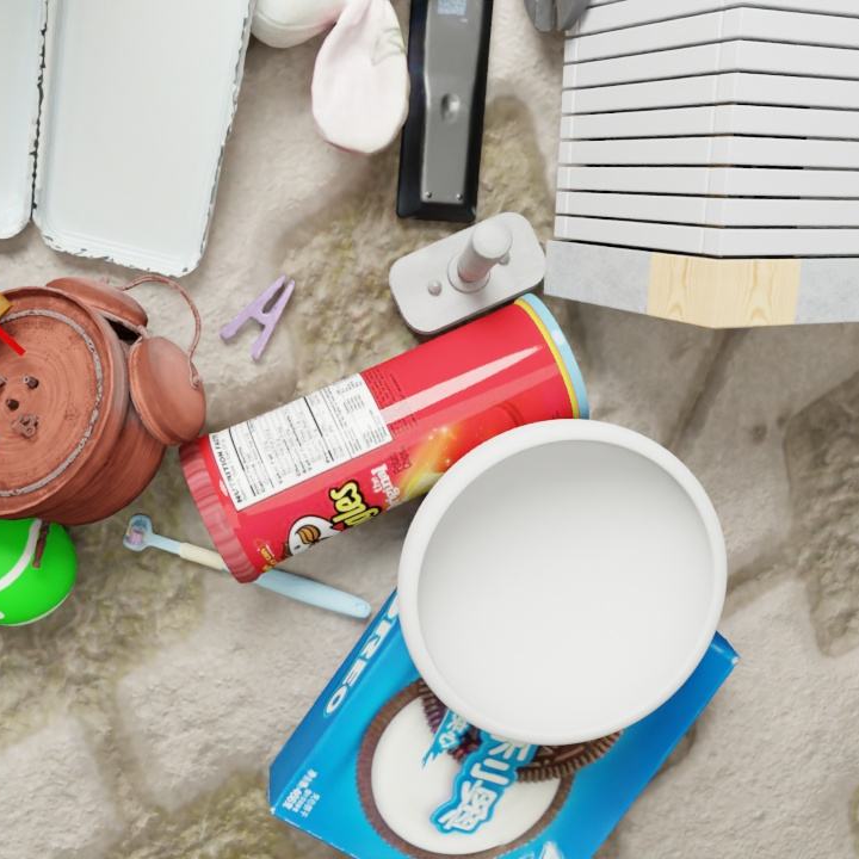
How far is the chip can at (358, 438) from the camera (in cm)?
61.3
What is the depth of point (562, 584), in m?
0.56
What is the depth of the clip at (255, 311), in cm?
62.2
